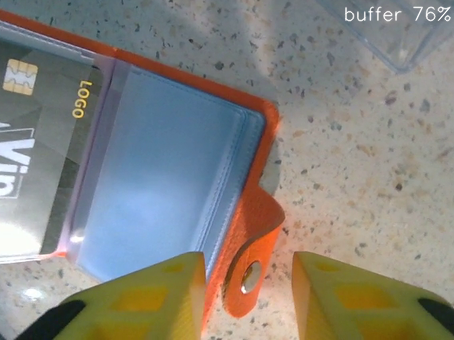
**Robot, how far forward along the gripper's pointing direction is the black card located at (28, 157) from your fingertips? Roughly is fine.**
39 mm

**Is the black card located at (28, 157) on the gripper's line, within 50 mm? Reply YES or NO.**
NO

